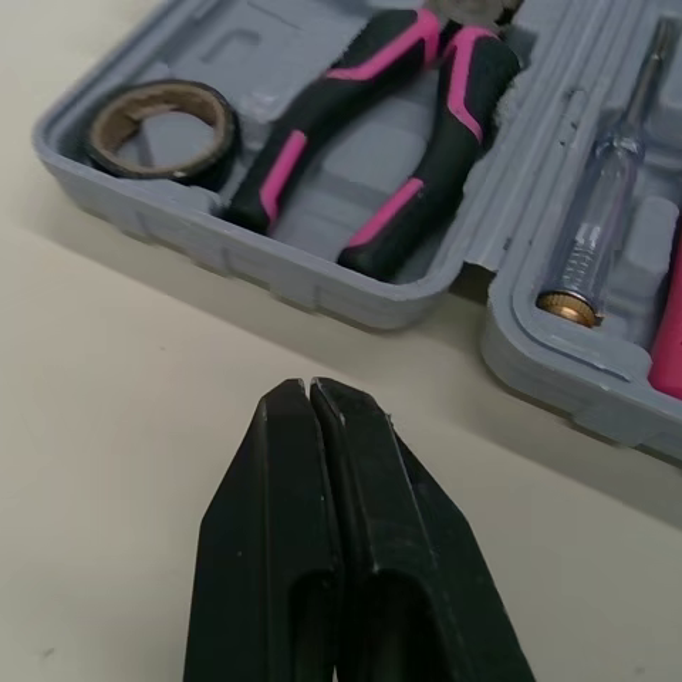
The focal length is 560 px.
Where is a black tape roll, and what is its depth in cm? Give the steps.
Pixel: (127, 107)
Opposite edges: (94, 121), (237, 139)
Apparent size = sqrt((237 - 94)^2 + (139 - 121)^2) = 144 px
Physical size: about 4.1 cm
Distance from the camera = focal length * physical size / apparent size = 560 * 4.1 / 144 = 15.9 cm
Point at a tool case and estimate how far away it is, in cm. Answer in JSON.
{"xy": [256, 50], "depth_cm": 18.6}
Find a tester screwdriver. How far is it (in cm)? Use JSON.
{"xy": [573, 294], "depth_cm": 12.1}
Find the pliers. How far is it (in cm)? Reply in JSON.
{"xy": [402, 41], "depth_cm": 16.3}
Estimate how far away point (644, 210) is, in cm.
13.8
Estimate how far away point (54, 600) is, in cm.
11.3
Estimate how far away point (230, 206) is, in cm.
13.8
